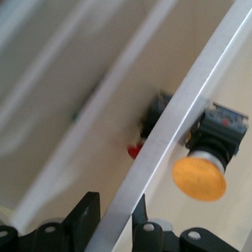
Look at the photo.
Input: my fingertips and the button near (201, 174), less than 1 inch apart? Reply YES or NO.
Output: NO
